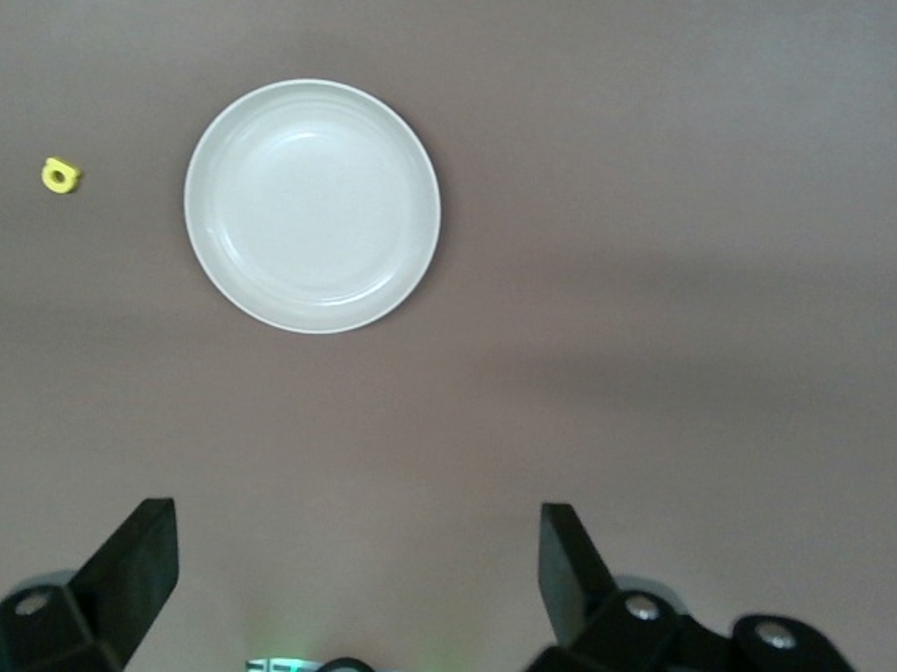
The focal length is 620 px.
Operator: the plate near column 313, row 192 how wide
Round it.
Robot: roughly 20 cm
